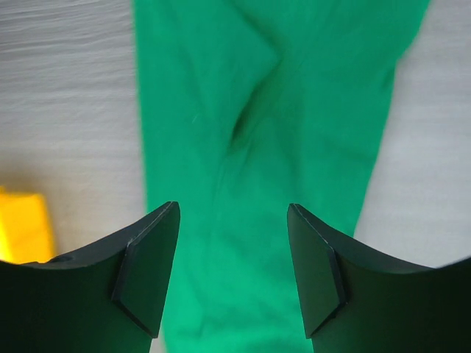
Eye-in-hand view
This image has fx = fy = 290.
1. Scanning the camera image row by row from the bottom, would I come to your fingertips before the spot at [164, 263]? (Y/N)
N.
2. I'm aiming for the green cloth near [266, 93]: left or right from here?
Right.
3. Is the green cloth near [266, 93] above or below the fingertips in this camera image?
Above.
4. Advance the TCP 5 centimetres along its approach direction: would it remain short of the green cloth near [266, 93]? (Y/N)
Y.
